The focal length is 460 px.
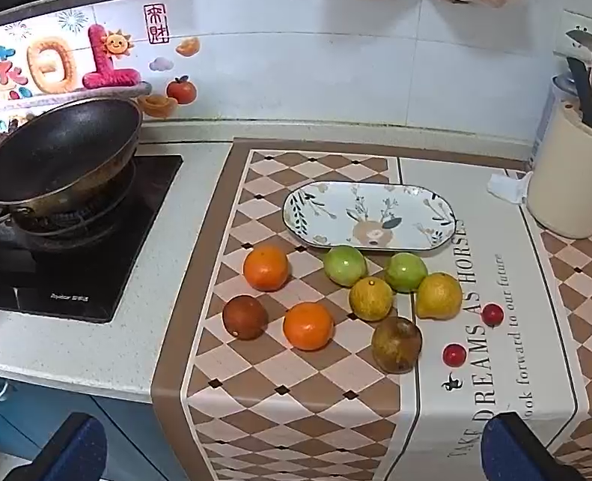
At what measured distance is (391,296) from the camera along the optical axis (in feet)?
1.921

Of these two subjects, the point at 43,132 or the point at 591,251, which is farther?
the point at 43,132

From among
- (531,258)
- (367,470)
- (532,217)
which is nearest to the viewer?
(367,470)

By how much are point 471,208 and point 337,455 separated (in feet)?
1.547

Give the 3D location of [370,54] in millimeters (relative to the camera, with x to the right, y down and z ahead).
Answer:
(133, -339, 777)

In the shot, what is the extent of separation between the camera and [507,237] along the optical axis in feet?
2.342

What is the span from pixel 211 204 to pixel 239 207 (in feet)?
0.169

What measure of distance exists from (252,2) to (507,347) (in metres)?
0.684

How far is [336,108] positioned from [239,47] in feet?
0.718

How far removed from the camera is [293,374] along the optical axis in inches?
21.52

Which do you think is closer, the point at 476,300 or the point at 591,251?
the point at 476,300

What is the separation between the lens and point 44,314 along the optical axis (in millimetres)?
614

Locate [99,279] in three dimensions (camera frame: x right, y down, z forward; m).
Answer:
(-0.301, 0.055, 0.657)

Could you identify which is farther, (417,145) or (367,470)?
(417,145)

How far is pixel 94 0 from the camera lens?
2.095 feet

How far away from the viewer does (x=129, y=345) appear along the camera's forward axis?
58.0 centimetres

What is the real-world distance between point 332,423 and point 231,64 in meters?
0.647

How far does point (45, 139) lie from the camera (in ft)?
2.525

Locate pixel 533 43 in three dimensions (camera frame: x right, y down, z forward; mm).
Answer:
(434, -371, 707)

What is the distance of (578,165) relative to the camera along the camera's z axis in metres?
0.631

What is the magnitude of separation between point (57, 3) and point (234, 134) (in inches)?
17.45

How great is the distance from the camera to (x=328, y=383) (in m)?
0.537

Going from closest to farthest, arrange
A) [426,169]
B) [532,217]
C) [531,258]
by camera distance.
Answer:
1. [531,258]
2. [532,217]
3. [426,169]
